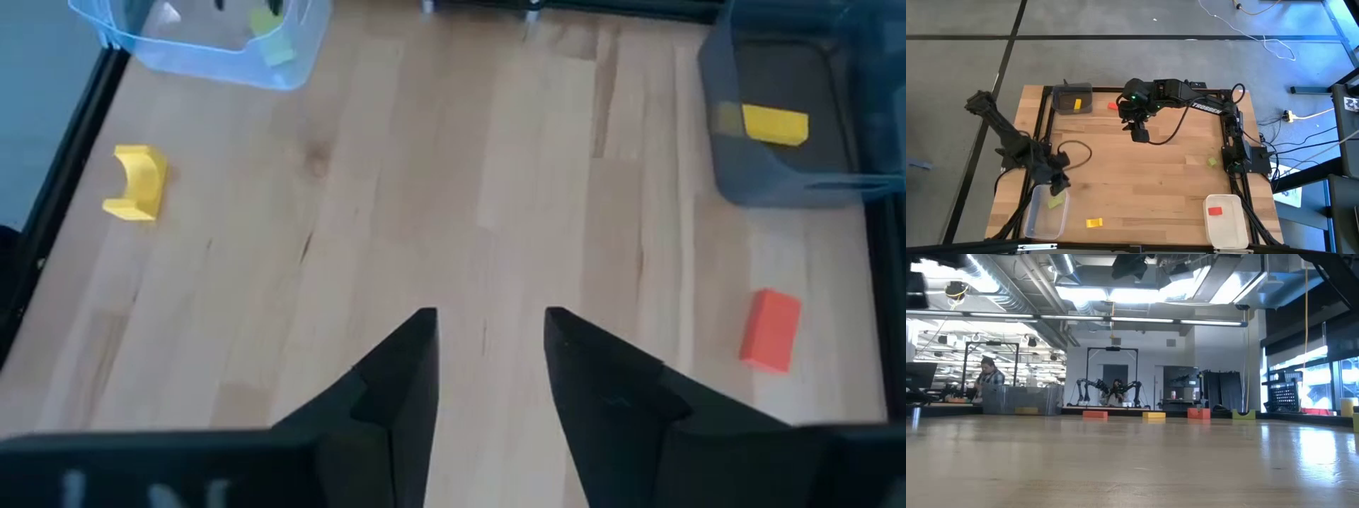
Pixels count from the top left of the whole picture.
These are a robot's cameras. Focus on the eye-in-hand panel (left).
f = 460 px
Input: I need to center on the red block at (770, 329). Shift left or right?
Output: Right.
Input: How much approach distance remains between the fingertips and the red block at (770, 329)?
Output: 21.8 centimetres.
